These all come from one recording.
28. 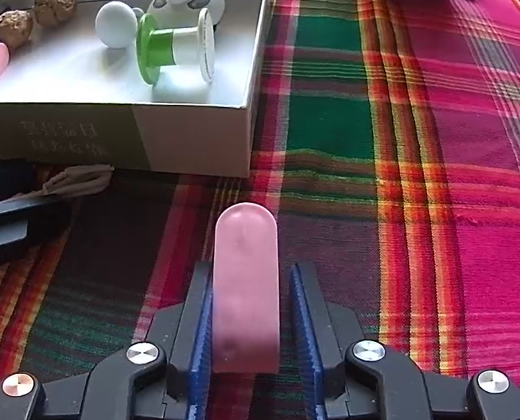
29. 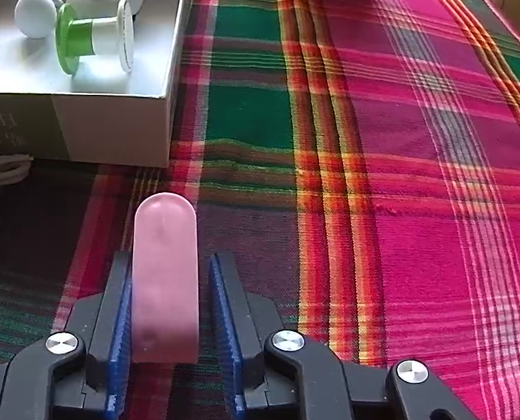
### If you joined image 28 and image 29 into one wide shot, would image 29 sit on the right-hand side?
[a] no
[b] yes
b

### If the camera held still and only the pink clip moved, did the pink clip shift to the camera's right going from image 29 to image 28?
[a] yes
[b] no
a

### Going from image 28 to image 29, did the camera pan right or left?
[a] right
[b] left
a

